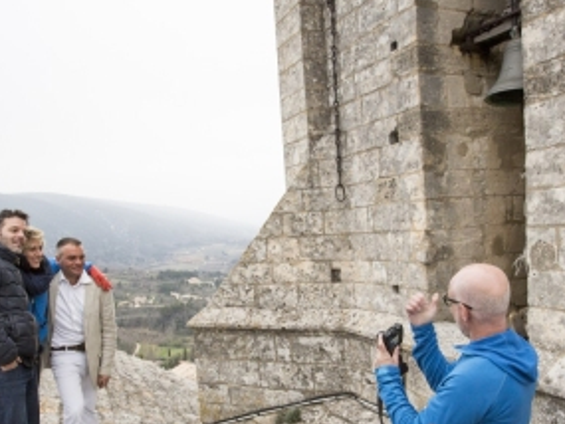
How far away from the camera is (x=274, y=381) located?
19.0 ft

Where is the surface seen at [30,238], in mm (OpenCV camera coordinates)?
(-1556, 178, 3605)

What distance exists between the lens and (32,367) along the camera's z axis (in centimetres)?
330

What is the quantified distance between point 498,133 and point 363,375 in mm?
2438

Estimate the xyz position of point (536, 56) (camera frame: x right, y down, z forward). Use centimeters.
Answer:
(155, -93, 365)

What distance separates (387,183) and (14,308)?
3124 mm

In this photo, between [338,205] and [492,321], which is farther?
[338,205]

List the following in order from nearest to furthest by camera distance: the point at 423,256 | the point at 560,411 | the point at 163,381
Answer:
the point at 560,411
the point at 423,256
the point at 163,381

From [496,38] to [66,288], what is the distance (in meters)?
3.63

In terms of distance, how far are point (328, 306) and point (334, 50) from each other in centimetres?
246

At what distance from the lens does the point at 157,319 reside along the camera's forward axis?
41.9 metres

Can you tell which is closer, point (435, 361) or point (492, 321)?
point (492, 321)

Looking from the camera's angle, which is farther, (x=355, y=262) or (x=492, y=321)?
(x=355, y=262)

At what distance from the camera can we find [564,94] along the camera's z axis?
348cm

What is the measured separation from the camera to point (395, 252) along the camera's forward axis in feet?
16.2

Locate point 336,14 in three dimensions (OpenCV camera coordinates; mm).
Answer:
(511, -1835, 5743)

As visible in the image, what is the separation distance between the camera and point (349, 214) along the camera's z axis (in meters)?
5.58

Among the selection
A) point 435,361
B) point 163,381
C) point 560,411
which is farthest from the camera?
point 163,381

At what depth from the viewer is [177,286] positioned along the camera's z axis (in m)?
65.2

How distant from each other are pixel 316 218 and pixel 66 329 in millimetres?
2860

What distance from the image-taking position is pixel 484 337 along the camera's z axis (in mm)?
1865

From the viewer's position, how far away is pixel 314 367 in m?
5.63

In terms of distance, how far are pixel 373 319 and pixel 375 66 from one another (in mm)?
2228
